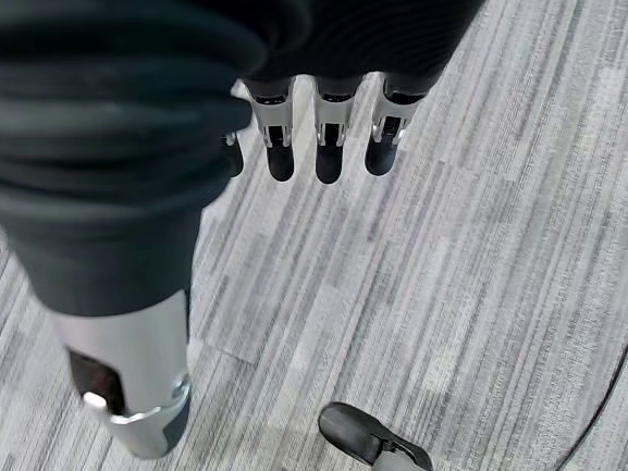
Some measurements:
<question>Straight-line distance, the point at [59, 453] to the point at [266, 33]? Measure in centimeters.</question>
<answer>Around 88.4cm, point to point.</answer>
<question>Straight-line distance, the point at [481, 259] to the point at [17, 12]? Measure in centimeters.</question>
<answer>Around 60.5cm, point to point.</answer>
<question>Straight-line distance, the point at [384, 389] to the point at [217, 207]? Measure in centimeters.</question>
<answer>Around 44.2cm, point to point.</answer>
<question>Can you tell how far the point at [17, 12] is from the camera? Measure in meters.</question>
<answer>I'd estimate 0.042m.</answer>
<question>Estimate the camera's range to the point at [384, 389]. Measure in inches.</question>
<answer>It's roughly 21.6in from the lens.</answer>
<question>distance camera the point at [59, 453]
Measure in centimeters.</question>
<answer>63.6cm or so.</answer>
